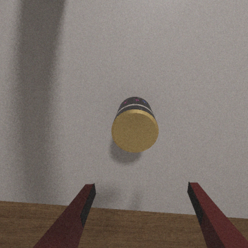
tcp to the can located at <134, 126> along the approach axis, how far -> About 10.0 cm.
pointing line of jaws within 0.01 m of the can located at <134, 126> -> No.
